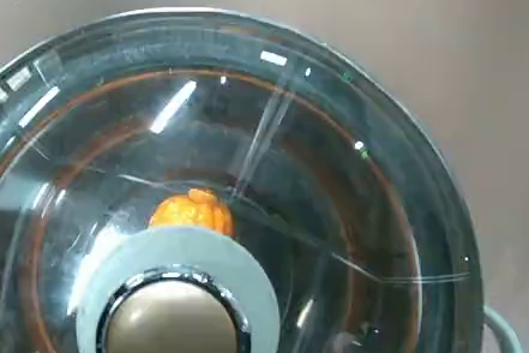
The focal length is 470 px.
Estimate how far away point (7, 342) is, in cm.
20.5
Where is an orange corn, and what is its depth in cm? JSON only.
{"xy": [191, 210], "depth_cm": 22.7}
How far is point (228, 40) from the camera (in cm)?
18.4
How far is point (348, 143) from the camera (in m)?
0.19
